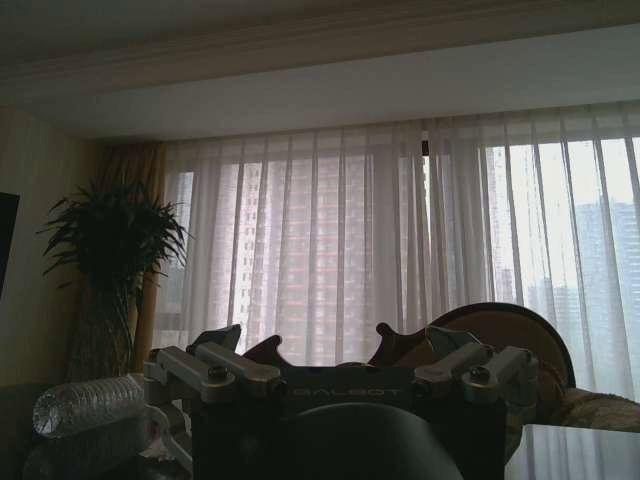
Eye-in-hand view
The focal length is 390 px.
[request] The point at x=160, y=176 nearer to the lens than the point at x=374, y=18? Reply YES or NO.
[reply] NO
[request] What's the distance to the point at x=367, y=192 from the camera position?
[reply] ~2.65 m
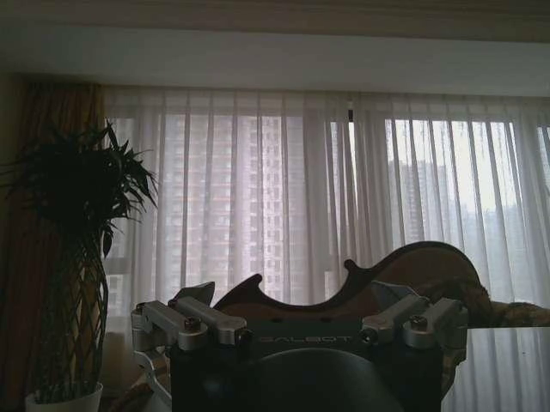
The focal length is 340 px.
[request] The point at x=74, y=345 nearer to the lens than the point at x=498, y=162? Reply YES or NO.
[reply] YES
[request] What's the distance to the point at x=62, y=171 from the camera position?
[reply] ~1.68 m
